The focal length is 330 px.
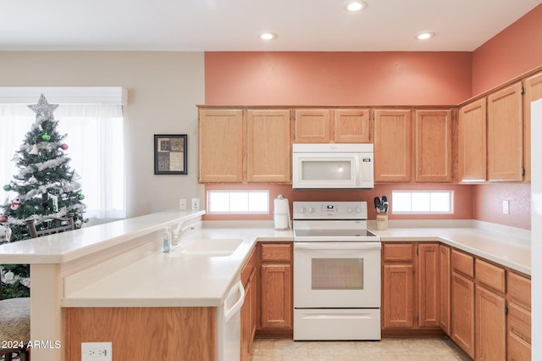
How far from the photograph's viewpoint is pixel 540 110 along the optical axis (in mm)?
1444

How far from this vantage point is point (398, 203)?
3514 mm

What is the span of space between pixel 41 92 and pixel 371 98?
132 inches

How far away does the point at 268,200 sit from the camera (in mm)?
3506

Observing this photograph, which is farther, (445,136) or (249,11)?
(445,136)

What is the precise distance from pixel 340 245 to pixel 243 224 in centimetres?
109

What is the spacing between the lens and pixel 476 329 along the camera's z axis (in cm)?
233

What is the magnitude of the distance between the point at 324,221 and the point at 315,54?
1.72m

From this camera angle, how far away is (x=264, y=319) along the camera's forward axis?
286cm

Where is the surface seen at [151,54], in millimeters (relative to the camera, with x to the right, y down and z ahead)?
(-1246, -1308, 3477)

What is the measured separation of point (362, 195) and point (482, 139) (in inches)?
46.2

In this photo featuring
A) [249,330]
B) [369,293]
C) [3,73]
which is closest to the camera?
[249,330]

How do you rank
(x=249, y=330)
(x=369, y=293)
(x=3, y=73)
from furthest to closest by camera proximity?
(x=3, y=73), (x=369, y=293), (x=249, y=330)

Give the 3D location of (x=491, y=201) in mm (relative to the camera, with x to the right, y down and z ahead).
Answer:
(2067, 194, 3133)

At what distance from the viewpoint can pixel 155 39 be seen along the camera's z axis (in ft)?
10.5

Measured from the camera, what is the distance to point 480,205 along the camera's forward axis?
3.33 meters

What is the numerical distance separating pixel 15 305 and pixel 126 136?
213 cm

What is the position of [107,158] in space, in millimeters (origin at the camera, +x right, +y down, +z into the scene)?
(-1682, -223, 3449)

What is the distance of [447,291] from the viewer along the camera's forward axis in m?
2.73

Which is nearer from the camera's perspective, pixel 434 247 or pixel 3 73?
pixel 434 247

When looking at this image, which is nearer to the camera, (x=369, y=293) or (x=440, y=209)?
(x=369, y=293)

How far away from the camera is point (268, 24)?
9.39ft

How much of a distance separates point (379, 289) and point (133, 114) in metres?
2.91
